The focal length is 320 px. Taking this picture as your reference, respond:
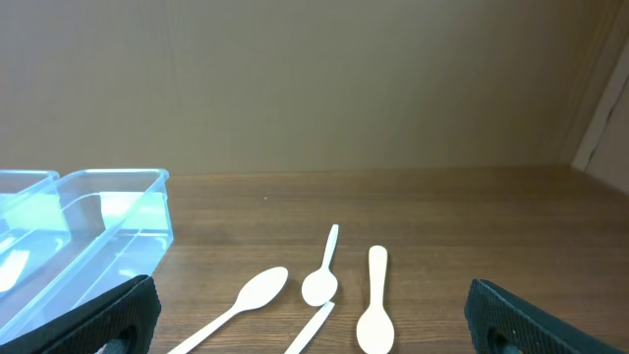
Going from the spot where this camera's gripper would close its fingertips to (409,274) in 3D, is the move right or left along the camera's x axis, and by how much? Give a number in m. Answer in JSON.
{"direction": "right", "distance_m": 0.113}

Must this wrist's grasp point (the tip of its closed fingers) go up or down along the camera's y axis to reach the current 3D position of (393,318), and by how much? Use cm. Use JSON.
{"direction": "down", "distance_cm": 10.5}

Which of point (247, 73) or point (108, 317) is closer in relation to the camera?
point (108, 317)

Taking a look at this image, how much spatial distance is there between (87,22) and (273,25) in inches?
11.64

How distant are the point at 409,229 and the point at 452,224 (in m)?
0.066

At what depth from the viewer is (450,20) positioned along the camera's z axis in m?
0.519

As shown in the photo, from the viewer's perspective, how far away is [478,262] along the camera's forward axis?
38.4 cm

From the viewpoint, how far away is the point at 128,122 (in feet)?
1.903

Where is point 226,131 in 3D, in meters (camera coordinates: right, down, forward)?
(-0.159, -0.083, 0.594)

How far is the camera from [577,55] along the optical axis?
54.8 centimetres

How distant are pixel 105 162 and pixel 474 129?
71.4 centimetres

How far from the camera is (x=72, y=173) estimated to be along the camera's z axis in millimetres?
395

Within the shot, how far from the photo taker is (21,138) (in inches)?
23.23

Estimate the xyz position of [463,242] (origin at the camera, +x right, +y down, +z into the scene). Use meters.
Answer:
(0.201, 0.088, 0.421)

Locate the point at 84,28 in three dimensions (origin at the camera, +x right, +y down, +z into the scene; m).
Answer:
(-0.366, -0.238, 0.508)

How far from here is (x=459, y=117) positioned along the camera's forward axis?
1.945 feet

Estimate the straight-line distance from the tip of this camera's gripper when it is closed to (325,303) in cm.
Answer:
25.3

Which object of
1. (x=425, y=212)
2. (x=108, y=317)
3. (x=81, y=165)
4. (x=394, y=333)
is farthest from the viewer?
(x=81, y=165)

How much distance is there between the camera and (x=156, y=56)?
0.530 m

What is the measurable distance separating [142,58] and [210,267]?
378 mm

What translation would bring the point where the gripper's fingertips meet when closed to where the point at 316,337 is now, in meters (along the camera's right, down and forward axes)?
(0.005, 0.115, 0.199)

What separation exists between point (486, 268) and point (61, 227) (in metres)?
0.522

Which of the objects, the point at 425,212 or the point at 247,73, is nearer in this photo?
the point at 425,212

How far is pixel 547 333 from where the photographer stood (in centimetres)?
6.4

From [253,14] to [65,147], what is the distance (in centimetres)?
43.8

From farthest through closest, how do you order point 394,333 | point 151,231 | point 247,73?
point 247,73, point 151,231, point 394,333
